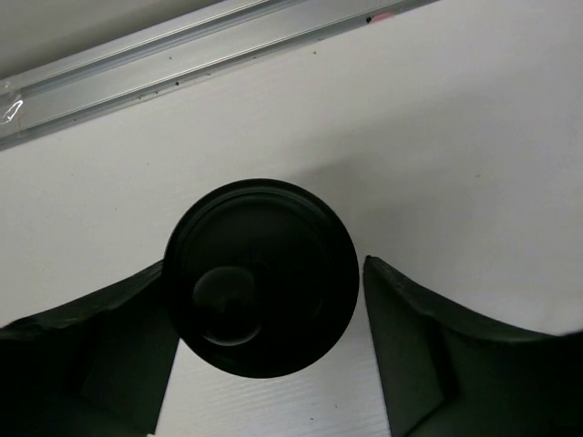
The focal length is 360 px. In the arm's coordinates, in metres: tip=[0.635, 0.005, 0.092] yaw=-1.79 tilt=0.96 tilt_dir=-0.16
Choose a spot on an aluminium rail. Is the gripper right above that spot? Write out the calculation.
Aluminium rail: at (182, 55)
Going straight down, the gripper lands at: (276, 261)
Error right in the picture ≈ -0.071 m
Error up in the picture ≈ 0.130 m
Picture right, in the arm's axes = (cos(yaw), sin(yaw)) = (cos(-1.79), sin(-1.79)) = (-0.217, -0.976)
Picture up, in the arm's axes = (-sin(yaw), cos(yaw)) = (0.976, -0.217)
Move = error right · picture right + error up · picture up = -0.071 · (-0.217, -0.976) + 0.130 · (0.976, -0.217) = (0.142, 0.041) m
New position = tip + move = (0.635, 0.005) + (0.142, 0.041) = (0.777, 0.046) m
Length of the move = √(0.142² + 0.041²) = 0.148 m
Lined up (within 0.02 m)? 0.148 ≥ 0.02, so no
